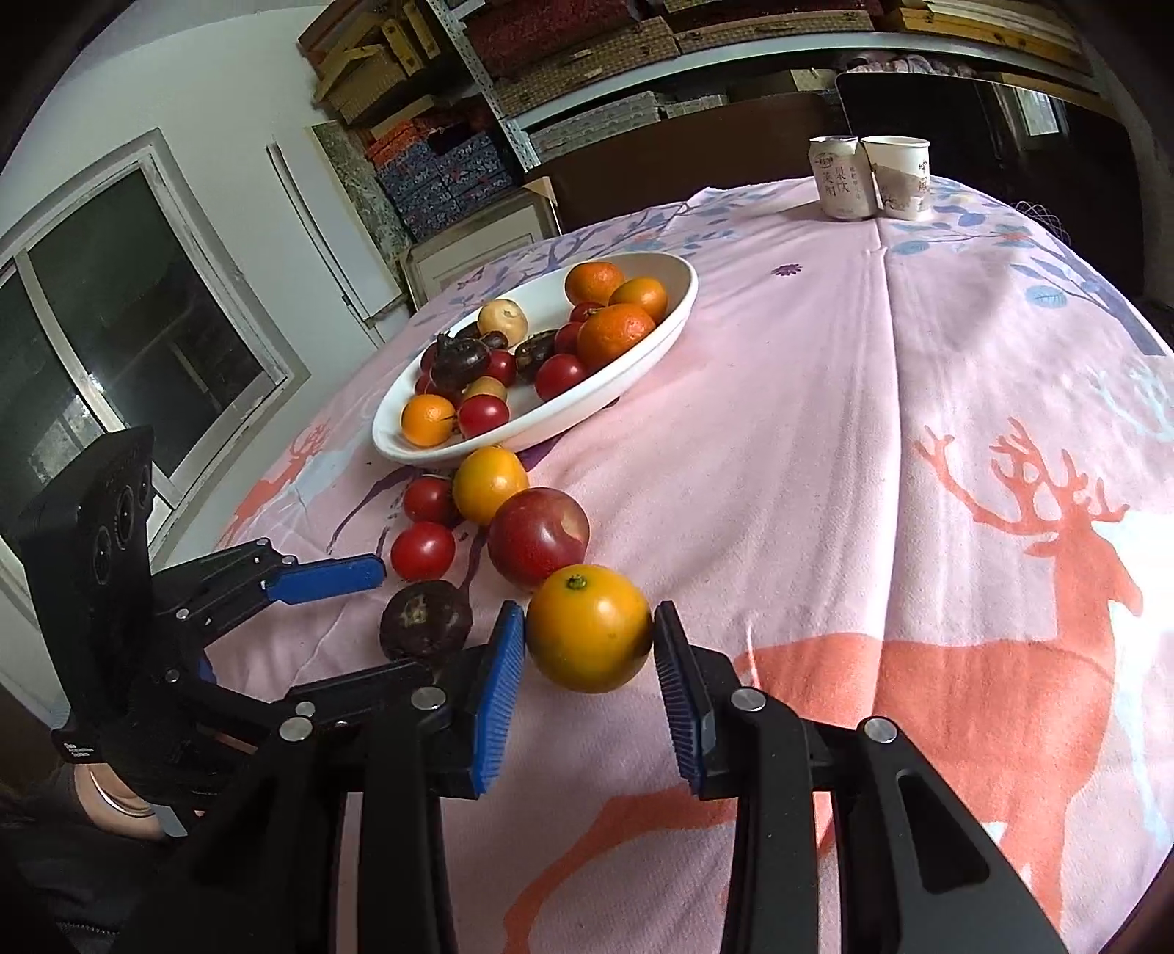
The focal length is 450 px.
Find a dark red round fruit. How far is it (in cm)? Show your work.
Pixel: (540, 531)
Edges: (491, 560), (582, 510)
Apparent size = sqrt((582 - 491)^2 + (560 - 510)^2) = 104 px
True size ≈ 4.1 cm
Distance from the camera = focal length * true size / apparent size = 450 * 4.1 / 104 = 17.7 cm
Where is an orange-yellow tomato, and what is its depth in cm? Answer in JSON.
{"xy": [588, 624], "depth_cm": 11.2}
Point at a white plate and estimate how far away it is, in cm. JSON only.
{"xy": [544, 303], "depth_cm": 39.0}
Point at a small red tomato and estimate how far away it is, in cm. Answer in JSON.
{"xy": [425, 548], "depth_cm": 20.5}
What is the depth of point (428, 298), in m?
1.448
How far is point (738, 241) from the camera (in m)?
0.380
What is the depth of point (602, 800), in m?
0.113
